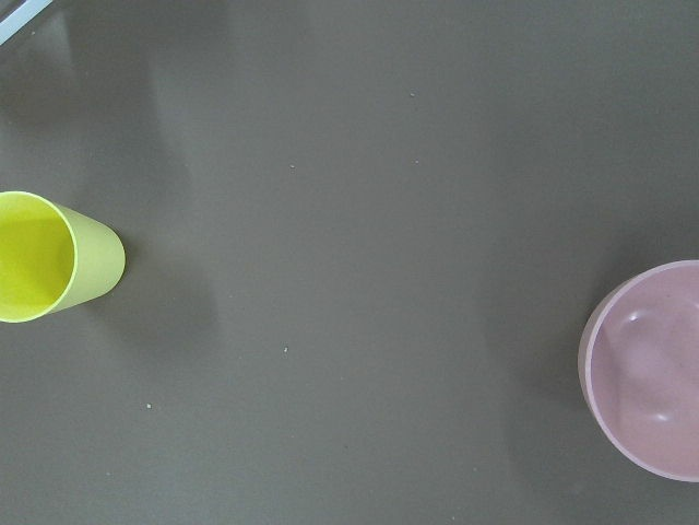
Input: Tell me how far into the scene the yellow cup @ (x=49, y=256) sits, measured from the camera. [millimetres]
Output: Looks like 351 mm.
Input: Distance of the spot at pixel (x=591, y=393) from the lens? [millimetres]
Output: Estimated at 303 mm.
Input: What's the depth to the spot at pixel (x=620, y=124)? [millimetres]
Output: Close to 357 mm.
Input: Looking at this photo, what's the depth of the spot at pixel (x=103, y=104)? [millimetres]
Output: About 364 mm.
Input: what depth is the spot at pixel (x=554, y=470) at
[millimetres]
Output: Roughly 356 mm from the viewpoint.
Input: what is distance of the spot at pixel (x=270, y=272) to the camera
[millimetres]
Output: 360 mm or so.
Input: how far between the yellow cup @ (x=49, y=256) and the spot at pixel (x=591, y=393)
[millimetres]
Output: 365 mm or so.
